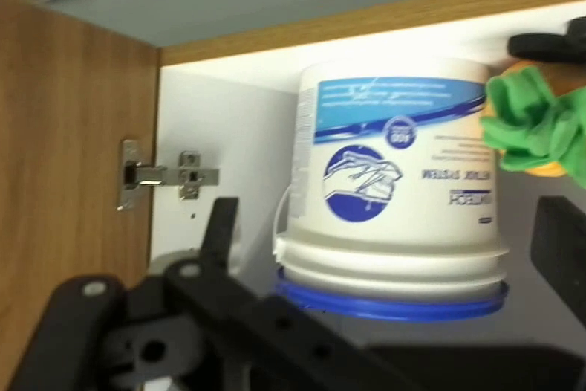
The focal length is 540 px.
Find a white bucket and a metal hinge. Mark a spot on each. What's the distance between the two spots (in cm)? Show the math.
White bucket: pixel (405, 184), depth ≈ 38.9 cm
Metal hinge: pixel (191, 175), depth ≈ 49.2 cm
Gap in the image plane ≈ 17.0 cm
Depth gap = 49.2 − 38.9 = 10.3 cm
Total distance = √(gap in the image plane² + depth gap²) = √(17.0² + 10.3²) = 19.9 cm
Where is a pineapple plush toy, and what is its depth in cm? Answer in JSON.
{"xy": [550, 121], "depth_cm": 31.0}
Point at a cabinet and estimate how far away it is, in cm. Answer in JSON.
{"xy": [432, 13], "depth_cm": 31.9}
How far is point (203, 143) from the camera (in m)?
0.52
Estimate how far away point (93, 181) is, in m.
0.41
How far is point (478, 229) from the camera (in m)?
0.40
